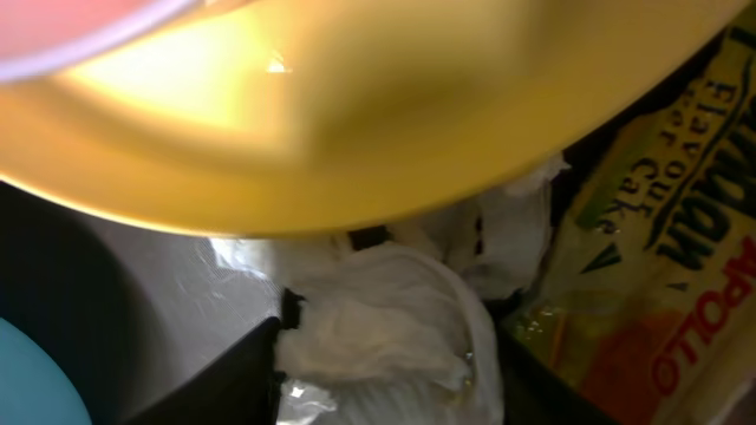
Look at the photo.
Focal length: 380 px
range to the light blue bowl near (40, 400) from gripper tips (inches): 3.4
